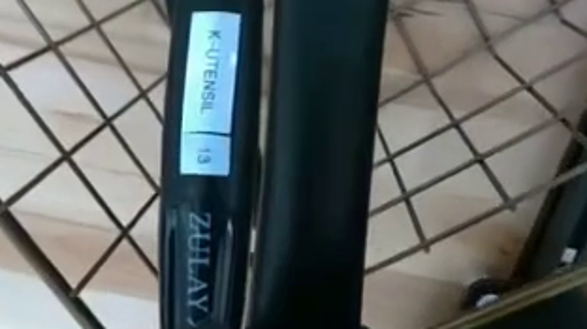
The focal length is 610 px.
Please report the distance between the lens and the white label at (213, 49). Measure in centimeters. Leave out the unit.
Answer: 14.5
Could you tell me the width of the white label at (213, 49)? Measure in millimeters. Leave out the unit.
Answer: 12
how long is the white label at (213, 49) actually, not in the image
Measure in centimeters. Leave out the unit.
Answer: 3.8
